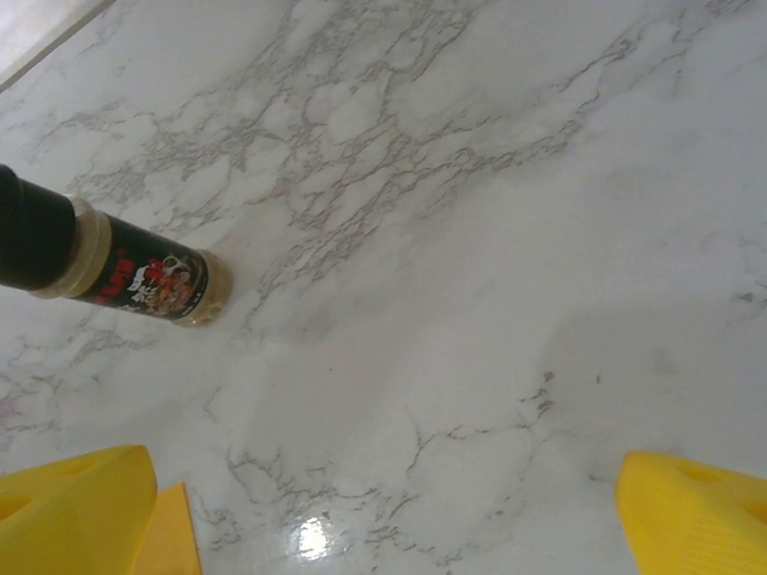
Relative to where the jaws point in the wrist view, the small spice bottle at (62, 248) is 1.7 cm up.
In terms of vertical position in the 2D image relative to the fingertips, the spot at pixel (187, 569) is further down.
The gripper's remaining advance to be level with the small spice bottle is 8.3 cm.
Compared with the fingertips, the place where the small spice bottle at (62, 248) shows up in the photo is higher.
